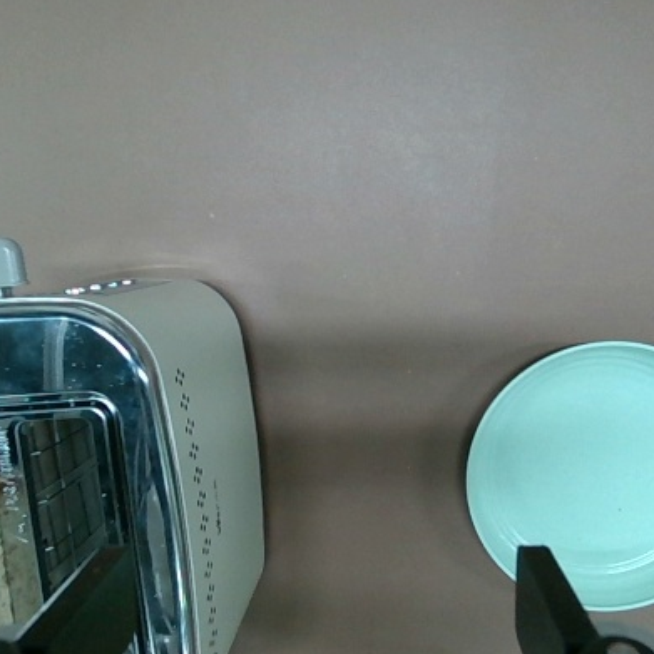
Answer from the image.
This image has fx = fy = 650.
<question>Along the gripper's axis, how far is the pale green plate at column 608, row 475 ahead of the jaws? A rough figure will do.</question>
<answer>0.30 meters</answer>
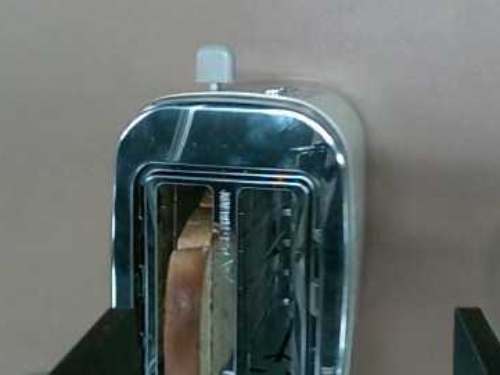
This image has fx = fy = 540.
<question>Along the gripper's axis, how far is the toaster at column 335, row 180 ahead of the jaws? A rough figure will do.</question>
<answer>0.16 meters</answer>
